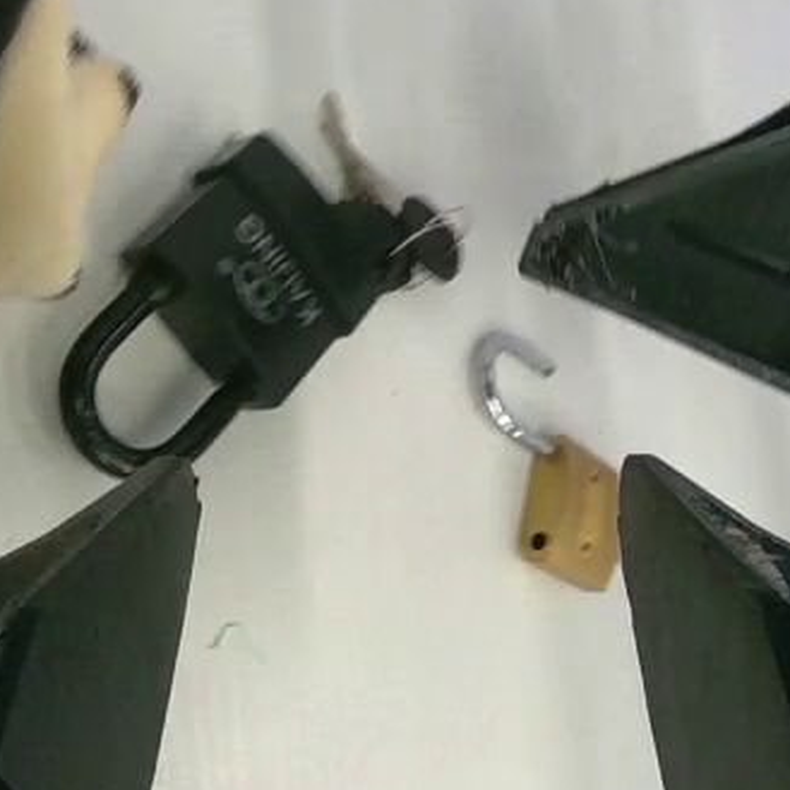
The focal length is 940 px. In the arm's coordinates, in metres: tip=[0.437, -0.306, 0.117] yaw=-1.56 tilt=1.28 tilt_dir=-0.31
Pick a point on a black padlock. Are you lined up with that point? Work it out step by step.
Black padlock: pixel (258, 272)
Where the gripper would land, going straight down: (90, 519)
Error right in the picture ≈ 0.024 m
Error up in the picture ≈ 0.060 m
Picture right, in the arm's axes = (cos(yaw), sin(yaw)) = (cos(-1.56), sin(-1.56)) = (0.011, -1.000)
Picture up, in the arm's axes = (-sin(yaw), cos(yaw)) = (1.000, 0.011)
Move = error right · picture right + error up · picture up = 0.024 · (0.011, -1.000) + 0.060 · (1.000, 0.011) = (0.060, -0.023) m
Target = tip + move = (0.437, -0.306) + (0.060, -0.023) = (0.497, -0.329) m
Distance to move = √(0.060² + (-0.023)²) = 0.064 m
Lined up (within 0.02 m)? 0.064 ≥ 0.02, so no
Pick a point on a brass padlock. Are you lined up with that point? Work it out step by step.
Brass padlock: pixel (567, 536)
Where the gripper would land, going straight down: (90, 519)
Error right in the picture ≈ 0.170 m
Error up in the picture ≈ 0.004 m
Picture right, in the arm's axes = (cos(yaw), sin(yaw)) = (cos(-1.56), sin(-1.56)) = (0.011, -1.000)
Picture up, in the arm's axes = (-sin(yaw), cos(yaw)) = (1.000, 0.011)
Move = error right · picture right + error up · picture up = 0.170 · (0.011, -1.000) + 0.004 · (1.000, 0.011) = (0.006, -0.170) m
Target = tip + move = (0.437, -0.306) + (0.006, -0.170) = (0.443, -0.476) m
Distance to move = √(0.006² + (-0.170)²) = 0.170 m
Lined up (within 0.02 m)? 0.170 ≥ 0.02, so no
